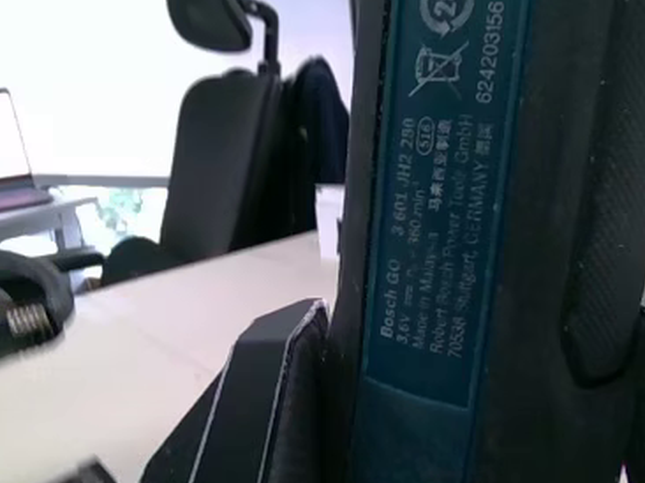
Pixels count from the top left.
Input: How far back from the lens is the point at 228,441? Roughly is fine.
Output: The point at 228,441 sits about 6 cm away.
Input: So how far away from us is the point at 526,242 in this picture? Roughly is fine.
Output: Maybe 7 cm.
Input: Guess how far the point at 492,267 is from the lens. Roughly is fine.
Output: Roughly 7 cm.
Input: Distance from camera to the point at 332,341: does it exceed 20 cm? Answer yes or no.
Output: no
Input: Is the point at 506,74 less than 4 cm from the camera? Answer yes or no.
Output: no
